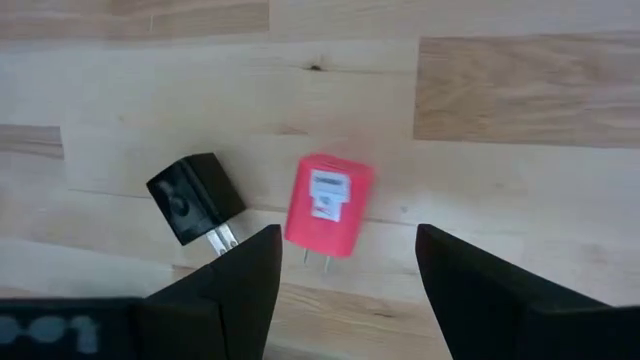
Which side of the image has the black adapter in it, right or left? left
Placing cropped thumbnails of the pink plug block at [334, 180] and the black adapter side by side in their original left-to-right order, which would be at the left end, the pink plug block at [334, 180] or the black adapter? the black adapter
